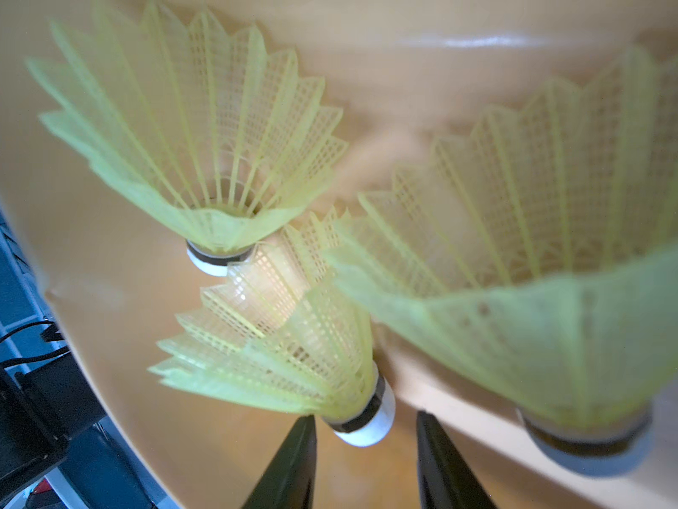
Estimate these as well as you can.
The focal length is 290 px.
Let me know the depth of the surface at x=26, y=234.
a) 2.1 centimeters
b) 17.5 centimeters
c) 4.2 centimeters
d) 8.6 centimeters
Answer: d
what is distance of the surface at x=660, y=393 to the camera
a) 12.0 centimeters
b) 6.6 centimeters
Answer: b
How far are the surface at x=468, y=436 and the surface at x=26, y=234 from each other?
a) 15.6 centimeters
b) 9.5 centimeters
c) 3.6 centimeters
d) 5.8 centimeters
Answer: a
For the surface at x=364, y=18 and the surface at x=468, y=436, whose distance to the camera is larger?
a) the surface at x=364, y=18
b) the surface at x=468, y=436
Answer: b
